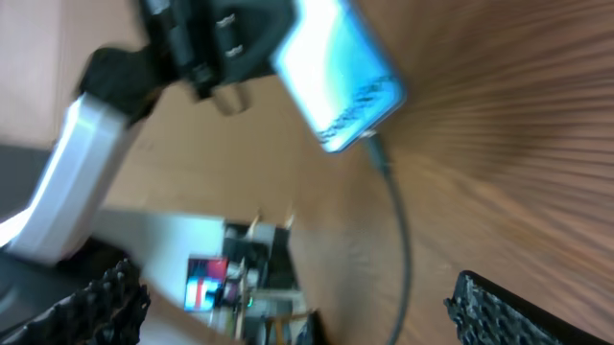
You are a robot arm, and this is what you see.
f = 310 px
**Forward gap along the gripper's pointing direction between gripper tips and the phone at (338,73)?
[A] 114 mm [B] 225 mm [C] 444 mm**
A

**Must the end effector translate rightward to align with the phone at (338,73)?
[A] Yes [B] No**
A

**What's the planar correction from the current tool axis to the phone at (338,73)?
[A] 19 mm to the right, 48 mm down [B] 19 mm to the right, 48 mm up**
B

